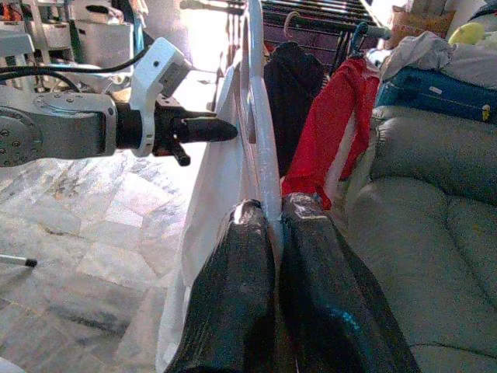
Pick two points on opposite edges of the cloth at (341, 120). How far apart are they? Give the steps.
Physical size ≈ 35.0 cm
Edge pixels: (315, 192), (364, 60)
Size in the image = √((364 - 315)² + (192 - 60)²) = 141 px
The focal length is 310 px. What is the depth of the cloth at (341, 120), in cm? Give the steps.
Depth = focal length × physical size / size in the image = 310 × 35.0 / 141 = 77.0 cm
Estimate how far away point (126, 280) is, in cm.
99.9
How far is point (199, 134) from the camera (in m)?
0.319
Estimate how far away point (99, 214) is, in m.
1.247
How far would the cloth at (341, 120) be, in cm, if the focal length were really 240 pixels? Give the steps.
Depth = focal length × physical size / size in the image = 240 × 35.0 / 141 = 59.6 cm
